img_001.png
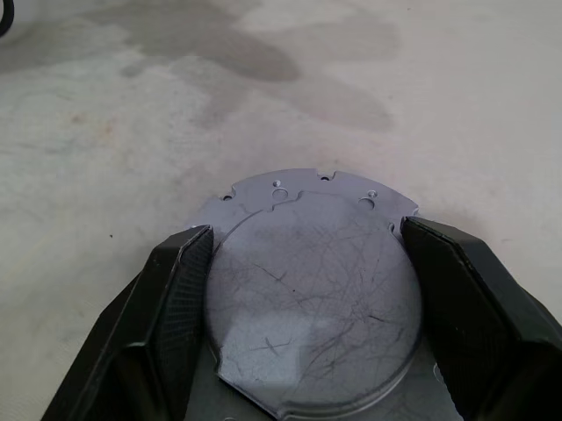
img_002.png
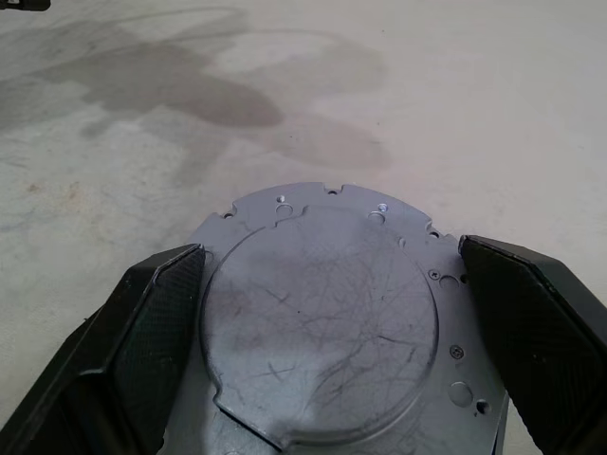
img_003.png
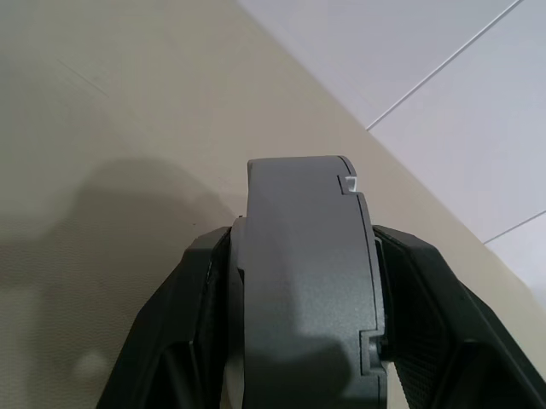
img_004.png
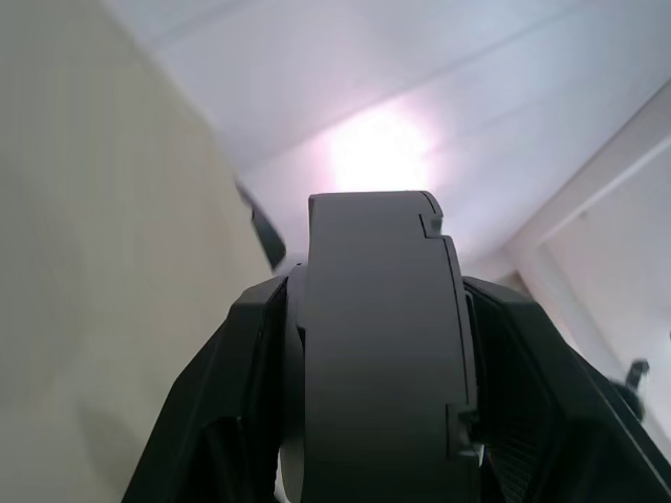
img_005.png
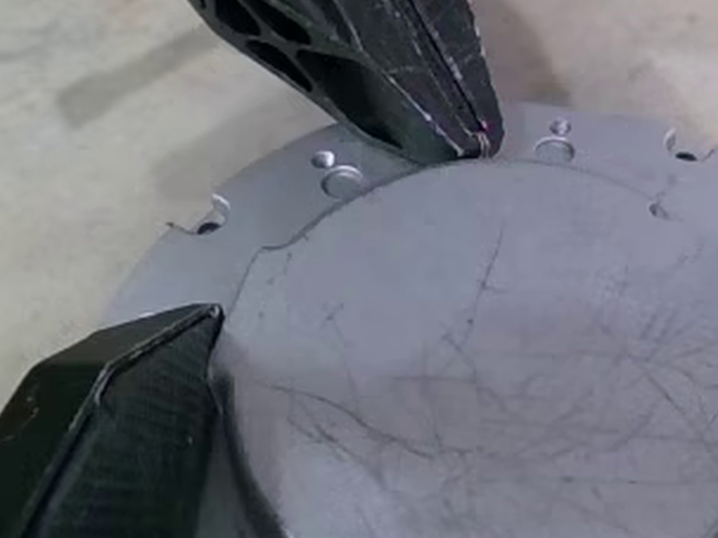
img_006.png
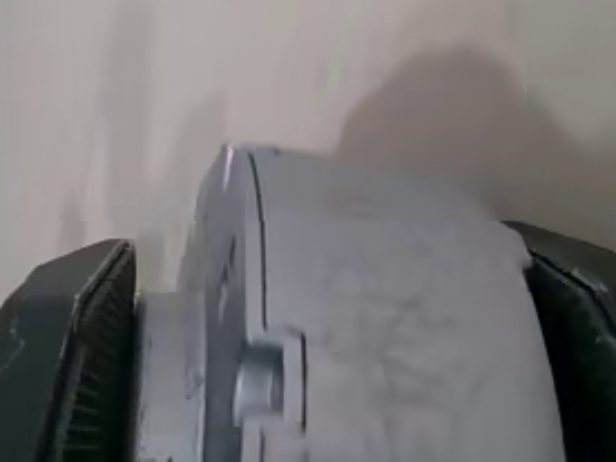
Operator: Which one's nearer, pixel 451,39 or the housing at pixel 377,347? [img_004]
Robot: the housing at pixel 377,347
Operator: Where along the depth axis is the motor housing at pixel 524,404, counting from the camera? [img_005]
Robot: 3.6 inches
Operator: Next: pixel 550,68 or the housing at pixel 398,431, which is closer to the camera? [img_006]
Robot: the housing at pixel 398,431
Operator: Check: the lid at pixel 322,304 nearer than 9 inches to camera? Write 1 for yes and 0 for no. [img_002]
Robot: 1
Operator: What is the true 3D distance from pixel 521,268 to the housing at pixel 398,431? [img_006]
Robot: 0.8 inches
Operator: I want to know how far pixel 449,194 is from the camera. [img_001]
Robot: 5.2 inches
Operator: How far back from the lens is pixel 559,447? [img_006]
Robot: 2.8 inches
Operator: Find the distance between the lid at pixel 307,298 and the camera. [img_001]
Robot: 3.4 inches
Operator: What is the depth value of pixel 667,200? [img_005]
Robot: 4.3 inches
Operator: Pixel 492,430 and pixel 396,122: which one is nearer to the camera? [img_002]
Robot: pixel 492,430
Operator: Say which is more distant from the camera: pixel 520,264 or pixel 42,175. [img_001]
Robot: pixel 42,175
